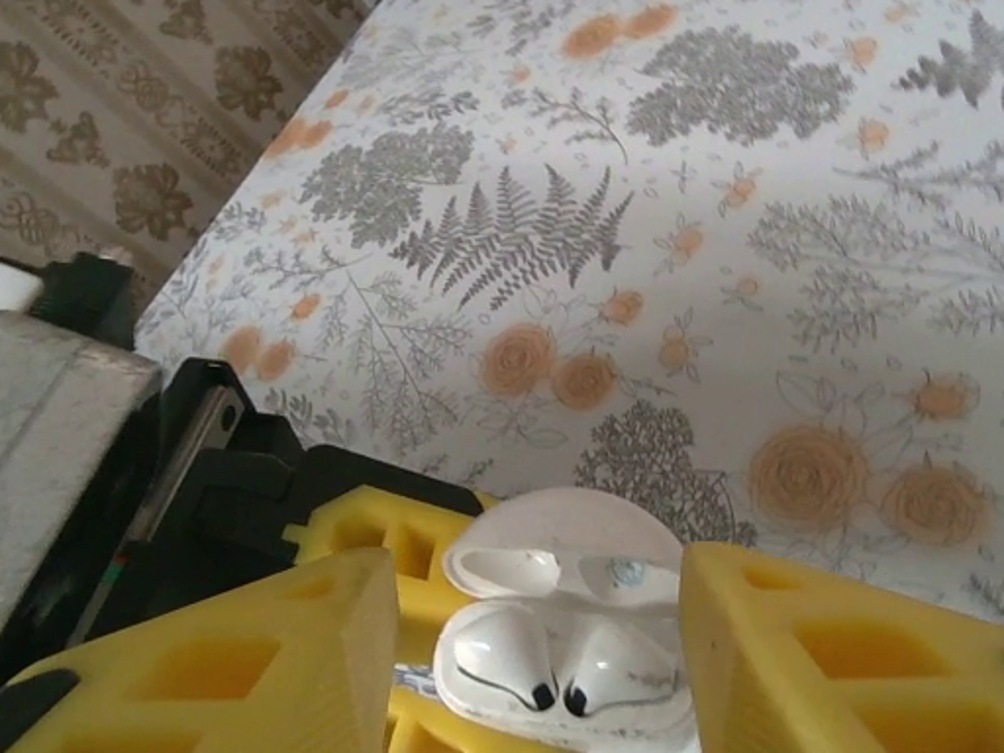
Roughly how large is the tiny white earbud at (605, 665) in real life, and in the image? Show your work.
Physical size ≈ 1.8 cm
Edges: (564, 674), (667, 652)
Size in the image = sqrt((667 - 564)^2 + (674 - 652)^2) = 105 px
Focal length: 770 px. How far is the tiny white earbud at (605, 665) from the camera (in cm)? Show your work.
Depth = focal length * physical size / size in the image = 770 * 1.8 / 105 = 13.2 cm
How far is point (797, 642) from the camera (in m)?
0.067
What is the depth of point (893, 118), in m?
0.343
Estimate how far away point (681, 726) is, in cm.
12.7
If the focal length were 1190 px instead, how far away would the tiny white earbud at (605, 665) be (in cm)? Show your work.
Depth = focal length * physical size / size in the image = 1190 * 1.8 / 105 = 20.4 cm
